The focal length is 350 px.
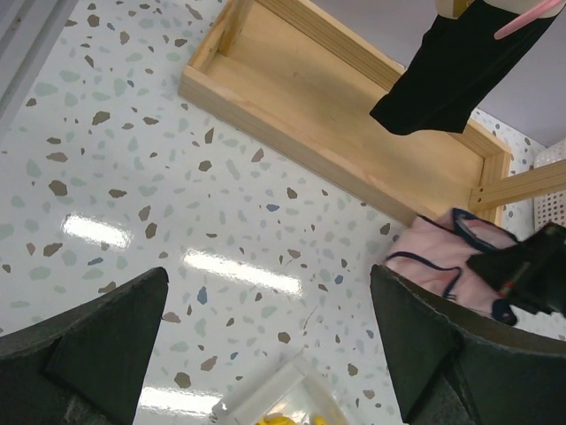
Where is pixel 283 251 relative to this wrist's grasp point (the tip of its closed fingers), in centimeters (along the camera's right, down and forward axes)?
(0.1, 2.6, 34.1)

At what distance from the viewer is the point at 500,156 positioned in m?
0.659

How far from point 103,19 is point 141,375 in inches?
19.95

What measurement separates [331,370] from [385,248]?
206 millimetres

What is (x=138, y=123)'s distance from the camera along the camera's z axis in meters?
0.448

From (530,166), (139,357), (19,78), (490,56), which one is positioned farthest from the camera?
(530,166)

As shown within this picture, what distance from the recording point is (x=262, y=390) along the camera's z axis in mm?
425

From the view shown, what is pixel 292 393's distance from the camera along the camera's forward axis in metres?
0.452

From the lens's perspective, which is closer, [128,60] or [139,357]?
[139,357]

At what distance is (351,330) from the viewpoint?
0.504 metres

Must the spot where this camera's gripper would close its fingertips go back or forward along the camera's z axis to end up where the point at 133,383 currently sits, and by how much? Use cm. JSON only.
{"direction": "back", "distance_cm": 3.3}

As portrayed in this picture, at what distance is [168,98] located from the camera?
1.546ft

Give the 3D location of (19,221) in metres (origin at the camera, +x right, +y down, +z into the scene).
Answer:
(-0.297, 0.007, 0.375)

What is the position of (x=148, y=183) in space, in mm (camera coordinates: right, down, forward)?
(-179, -40, 437)

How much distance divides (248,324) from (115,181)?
0.246m

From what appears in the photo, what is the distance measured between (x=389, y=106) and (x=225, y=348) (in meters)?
0.362

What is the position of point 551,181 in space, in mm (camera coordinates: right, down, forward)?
(399, -51, 518)

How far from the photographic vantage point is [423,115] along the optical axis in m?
0.406

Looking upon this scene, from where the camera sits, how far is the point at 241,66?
521mm

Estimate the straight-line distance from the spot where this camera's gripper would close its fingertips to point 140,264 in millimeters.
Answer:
317

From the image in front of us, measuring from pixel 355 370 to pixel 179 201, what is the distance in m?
0.342

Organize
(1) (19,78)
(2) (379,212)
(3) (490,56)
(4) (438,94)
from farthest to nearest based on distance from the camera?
(2) (379,212) → (1) (19,78) → (4) (438,94) → (3) (490,56)

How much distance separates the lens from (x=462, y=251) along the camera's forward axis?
0.464 metres

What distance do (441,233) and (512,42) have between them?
0.261 m

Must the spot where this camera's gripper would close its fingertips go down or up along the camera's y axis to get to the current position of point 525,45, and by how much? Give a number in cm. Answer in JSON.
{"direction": "up", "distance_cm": 18.3}

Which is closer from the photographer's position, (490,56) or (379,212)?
(490,56)

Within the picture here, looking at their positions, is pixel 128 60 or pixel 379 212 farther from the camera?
pixel 379 212
